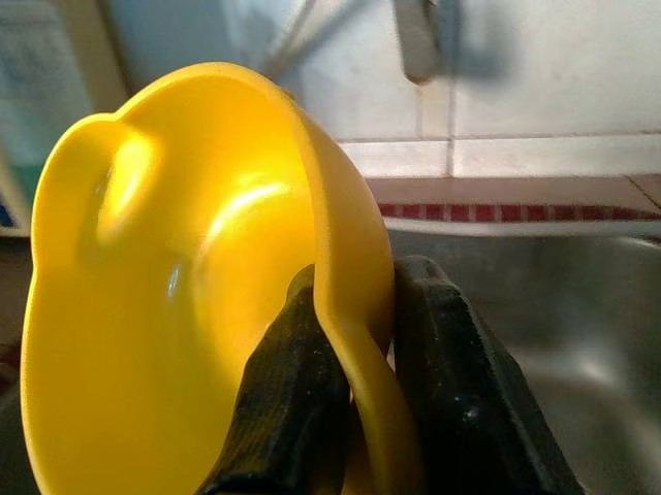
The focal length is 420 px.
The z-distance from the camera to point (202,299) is 15.8cm.
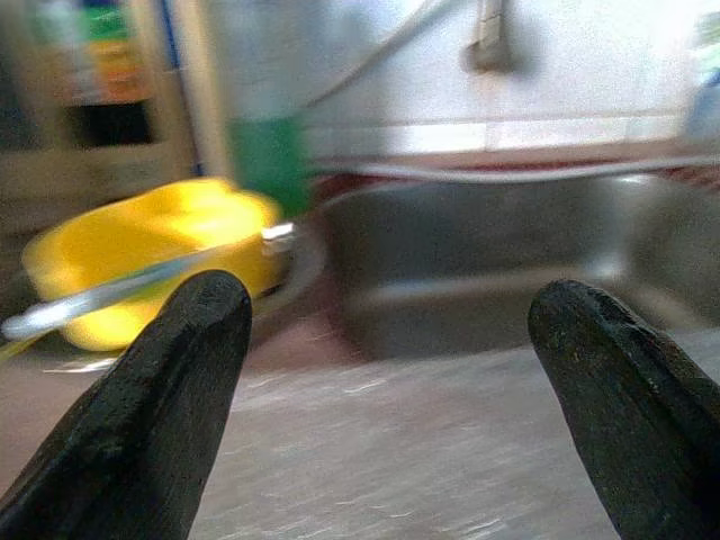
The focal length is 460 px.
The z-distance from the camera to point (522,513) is 13.4cm.
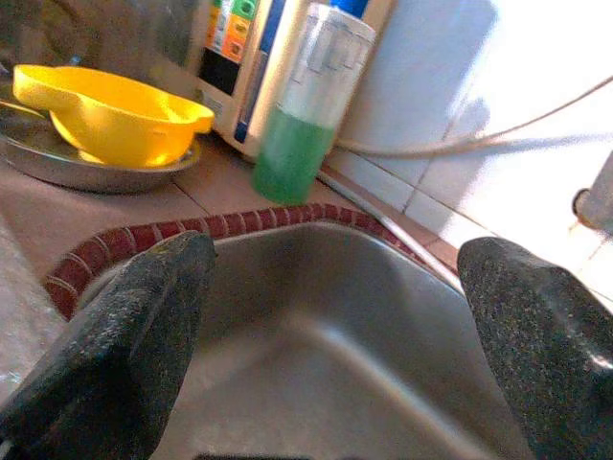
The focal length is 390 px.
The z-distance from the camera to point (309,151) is 35.6cm.
